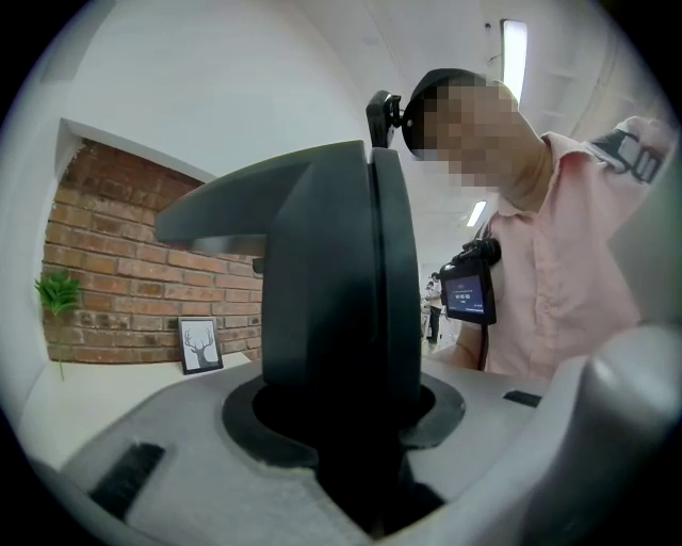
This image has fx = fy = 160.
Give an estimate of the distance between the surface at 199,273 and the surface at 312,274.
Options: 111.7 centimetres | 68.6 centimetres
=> 68.6 centimetres
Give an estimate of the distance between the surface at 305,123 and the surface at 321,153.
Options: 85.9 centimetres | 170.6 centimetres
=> 85.9 centimetres
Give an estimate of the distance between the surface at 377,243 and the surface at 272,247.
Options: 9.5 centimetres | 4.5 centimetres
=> 4.5 centimetres
